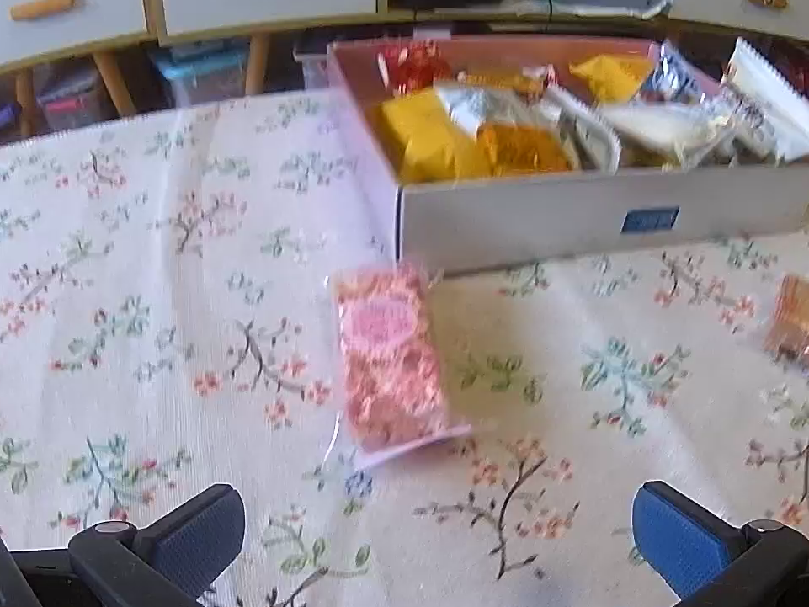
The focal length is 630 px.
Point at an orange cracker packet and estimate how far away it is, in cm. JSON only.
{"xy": [807, 320], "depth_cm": 24.6}
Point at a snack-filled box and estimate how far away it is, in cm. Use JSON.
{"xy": [608, 219], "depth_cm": 28.7}
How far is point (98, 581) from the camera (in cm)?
7.5
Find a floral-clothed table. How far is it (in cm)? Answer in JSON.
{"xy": [18, 280], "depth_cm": 27.6}
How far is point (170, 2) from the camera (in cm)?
87.1
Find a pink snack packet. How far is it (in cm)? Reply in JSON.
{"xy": [391, 360], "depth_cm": 21.7}
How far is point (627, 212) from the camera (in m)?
0.288
